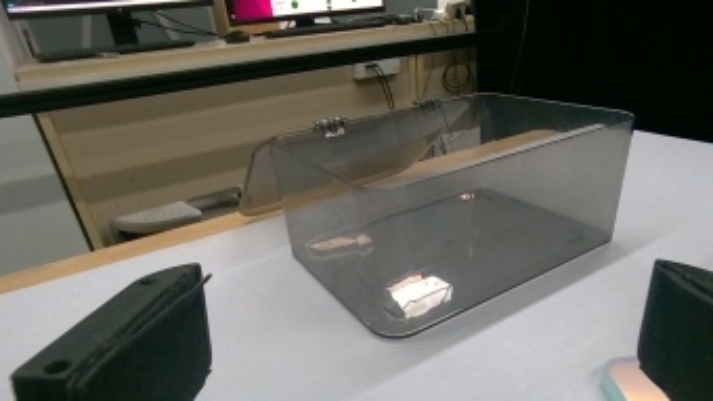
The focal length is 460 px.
Operator: Tell me the distance from the viewpoint to the box at [445, 196]. Answer in a sentence.
Robot: The z-distance from the camera to the box at [445, 196] is 24.7 cm.
Operator: Do you know how wide the box at [445, 196] is? Answer in a sentence.
Robot: The true width of the box at [445, 196] is 25.1 cm.
